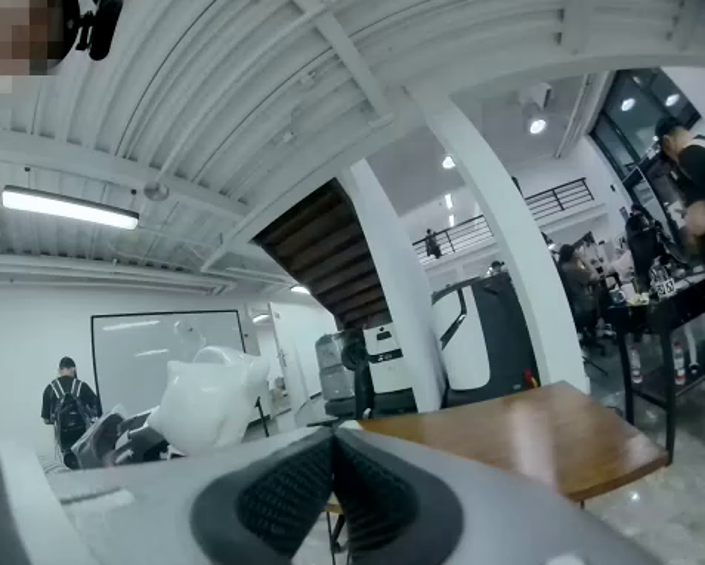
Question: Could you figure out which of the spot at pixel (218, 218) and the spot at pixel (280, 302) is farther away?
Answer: spot at pixel (280, 302)

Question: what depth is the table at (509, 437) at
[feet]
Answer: 1.5

